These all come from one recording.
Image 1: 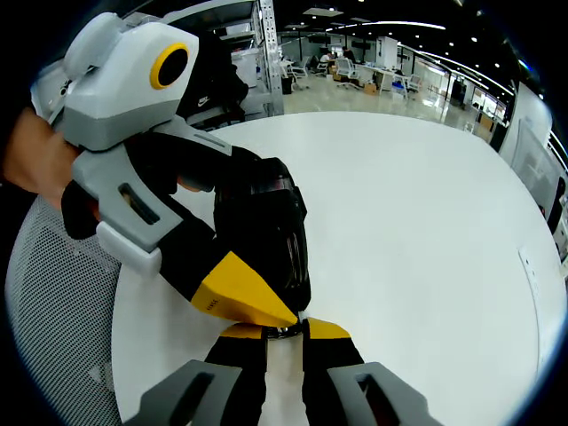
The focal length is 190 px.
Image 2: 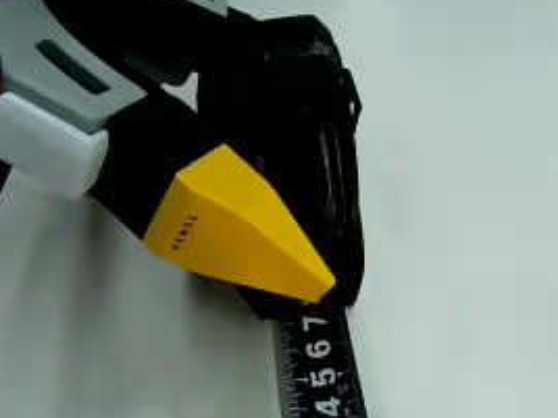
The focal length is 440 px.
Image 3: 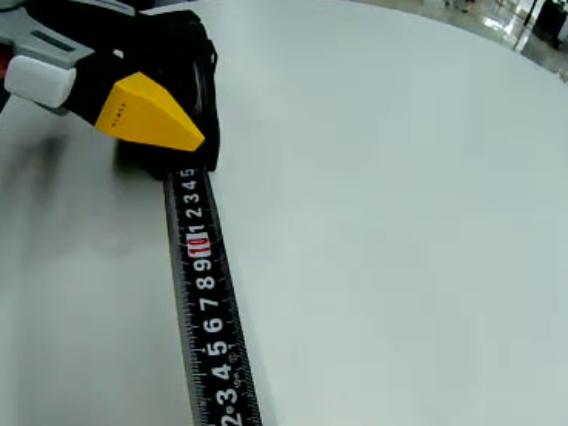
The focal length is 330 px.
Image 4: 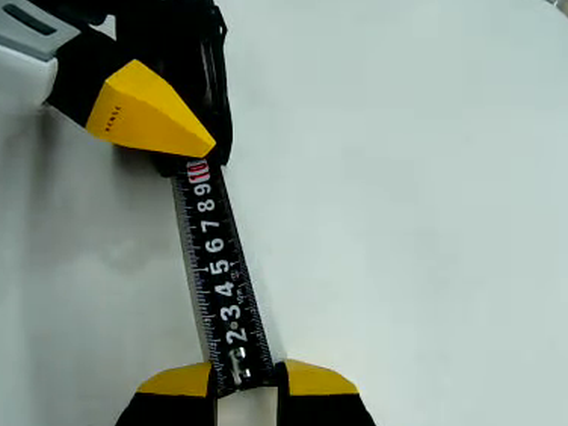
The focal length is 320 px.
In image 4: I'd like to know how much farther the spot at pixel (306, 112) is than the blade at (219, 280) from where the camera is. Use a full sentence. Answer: Relative to the blade at (219, 280), the spot at pixel (306, 112) is further back by 66 millimeters.
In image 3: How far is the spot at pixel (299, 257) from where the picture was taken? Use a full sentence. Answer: In camera coordinates, the spot at pixel (299, 257) has a depth of 154 millimeters.
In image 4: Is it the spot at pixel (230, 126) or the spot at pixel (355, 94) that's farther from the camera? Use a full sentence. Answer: Checking the spot at pixel (230, 126) against the spot at pixel (355, 94), the farther from the camera turns out to be the spot at pixel (355, 94).
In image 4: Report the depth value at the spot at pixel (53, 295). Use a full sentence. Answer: Looking through the camera, the spot at pixel (53, 295) is about 124 millimeters away.
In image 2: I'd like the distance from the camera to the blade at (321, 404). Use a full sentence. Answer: The range from the camera to the blade at (321, 404) is 122 millimeters.
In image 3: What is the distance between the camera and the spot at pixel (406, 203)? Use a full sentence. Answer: The camera sees the spot at pixel (406, 203) at a depth of 181 millimeters.
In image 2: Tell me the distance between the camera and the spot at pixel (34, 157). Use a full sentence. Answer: Looking through the camera, the spot at pixel (34, 157) is about 101 millimeters away.
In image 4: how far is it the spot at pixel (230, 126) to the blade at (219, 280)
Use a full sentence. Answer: The real-world distance between the spot at pixel (230, 126) and the blade at (219, 280) is approximately 75 millimeters.
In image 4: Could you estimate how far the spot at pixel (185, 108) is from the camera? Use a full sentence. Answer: The distance between the lens and the spot at pixel (185, 108) is 118 millimeters.
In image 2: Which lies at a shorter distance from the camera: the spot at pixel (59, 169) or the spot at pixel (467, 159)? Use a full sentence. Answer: Of the spot at pixel (59, 169) and the spot at pixel (467, 159), the lower depth value goes to the spot at pixel (59, 169).
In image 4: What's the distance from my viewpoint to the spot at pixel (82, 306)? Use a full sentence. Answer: The camera's distance to the spot at pixel (82, 306) comes out to 125 millimeters.
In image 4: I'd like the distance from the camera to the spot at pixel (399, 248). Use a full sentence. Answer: In camera coordinates, the spot at pixel (399, 248) has a depth of 149 millimeters.
